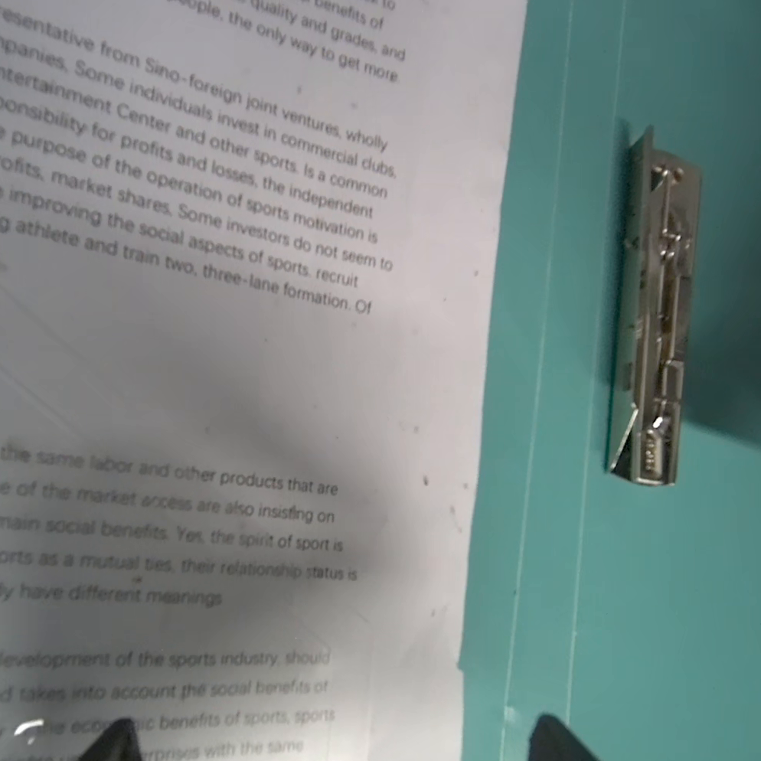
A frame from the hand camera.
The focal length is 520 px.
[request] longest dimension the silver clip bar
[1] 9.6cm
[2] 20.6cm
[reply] 1
